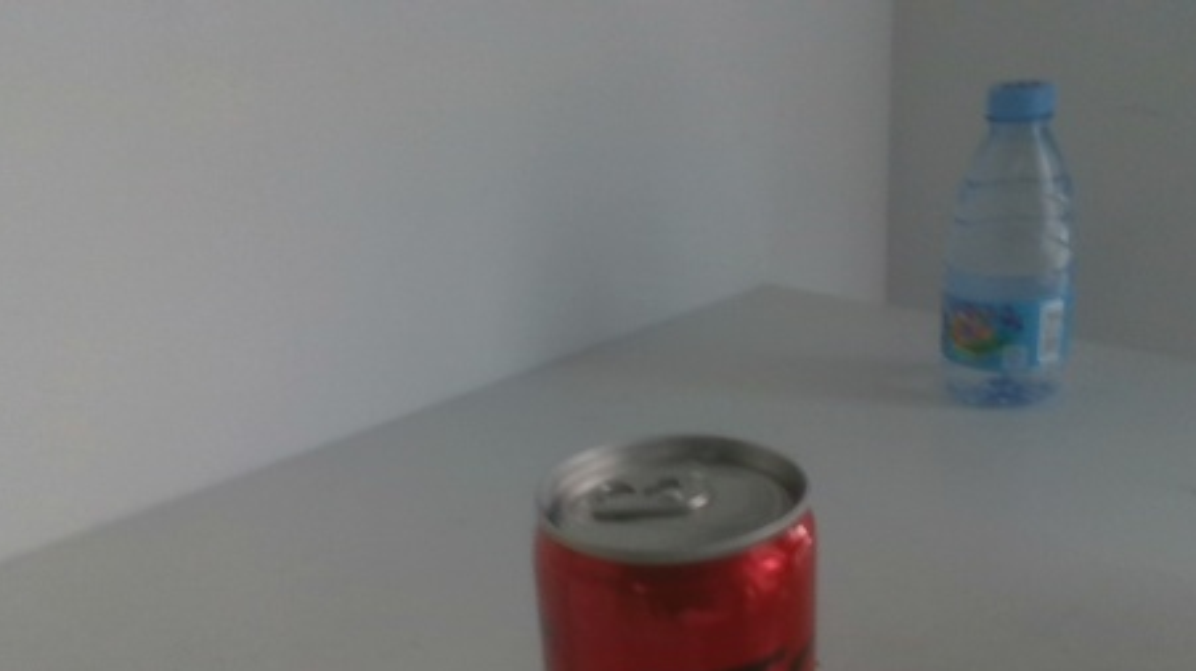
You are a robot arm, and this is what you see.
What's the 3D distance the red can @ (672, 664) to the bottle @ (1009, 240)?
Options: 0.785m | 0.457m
0.457m
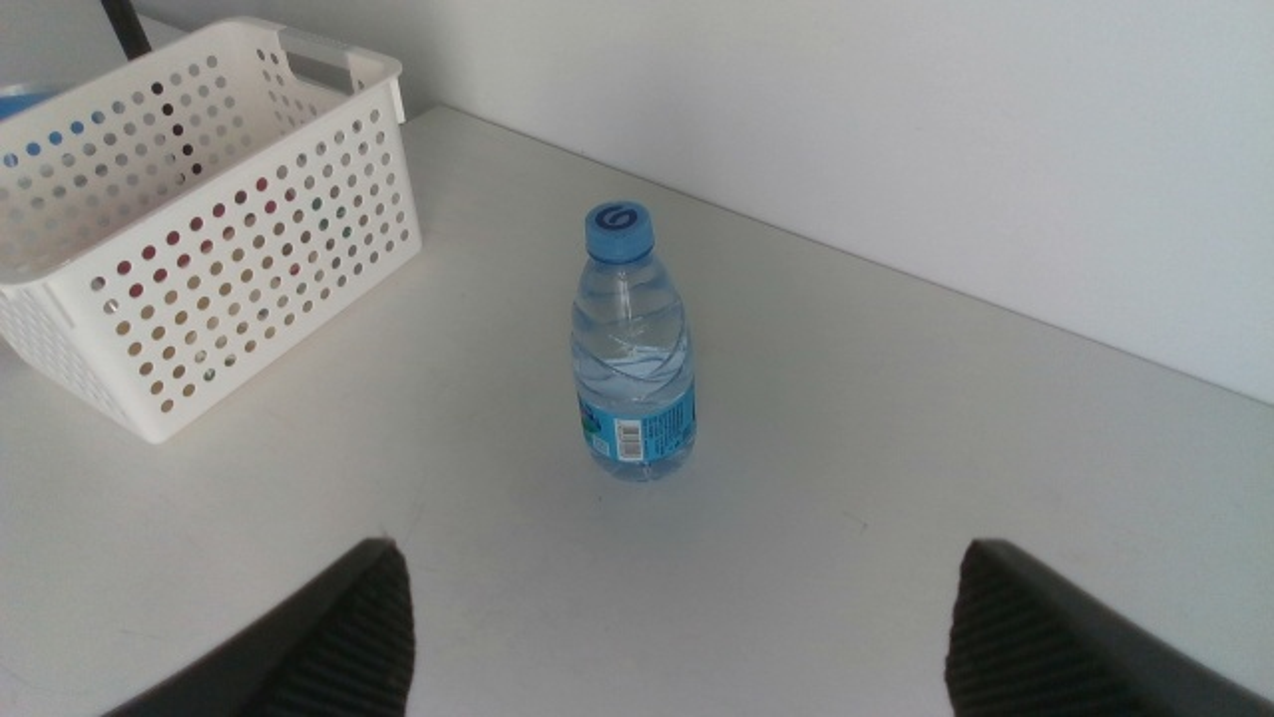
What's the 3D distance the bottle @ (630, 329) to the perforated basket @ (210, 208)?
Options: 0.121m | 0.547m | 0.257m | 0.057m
0.257m
